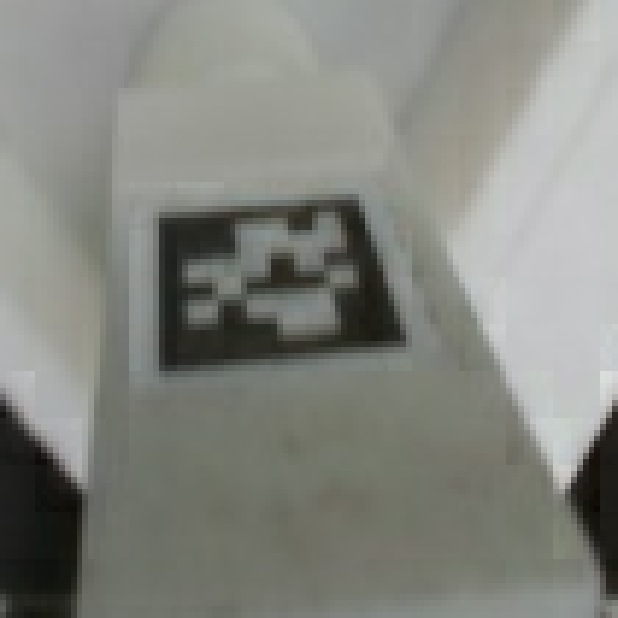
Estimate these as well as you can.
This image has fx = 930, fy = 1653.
(1) Depth to point (409, 144), please. Use centimetres.
Solution: ~14.1 cm.
(2) Which has the lower depth value, point (379, 50) or point (520, 73)?
Solution: Point (520, 73).
(3) Point (532, 267) is how far from the camera? Use centimetres.
Solution: ~12.5 cm.
(4) What's the depth of point (609, 138) in this frame? Use centimetres.
Solution: ~12.3 cm.
(5) Please report the distance between the lens and point (591, 44). Use centimetres.
Solution: ~12.1 cm.
(6) Can you measure point (491, 297) to point (532, 267)? Use centimetres.
Solution: ~0.6 cm.
(7) Tell me the distance between the camera and point (491, 297). Use centimetres.
Solution: ~12.6 cm.
